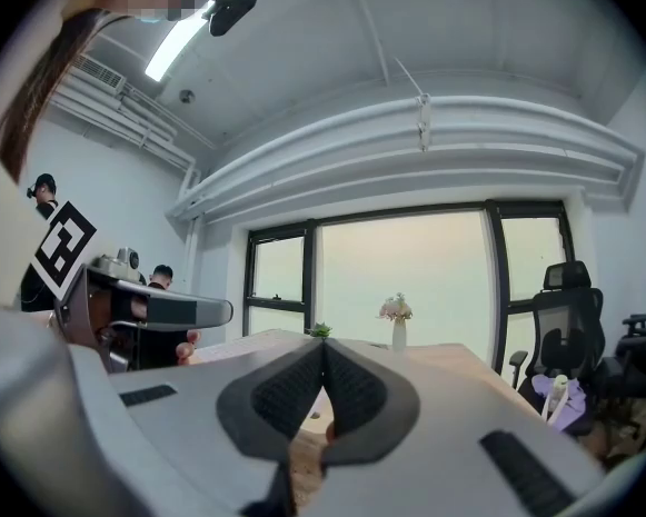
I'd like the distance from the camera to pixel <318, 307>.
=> Approx. 164.2 cm.
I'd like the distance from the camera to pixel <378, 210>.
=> Approx. 147.3 cm.
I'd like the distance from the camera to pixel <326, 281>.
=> Approx. 166.9 cm.
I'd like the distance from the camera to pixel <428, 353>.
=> Approx. 75.7 cm.
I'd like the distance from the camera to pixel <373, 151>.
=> Approx. 101.0 cm.
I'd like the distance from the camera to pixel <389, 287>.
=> Approx. 139.3 cm.
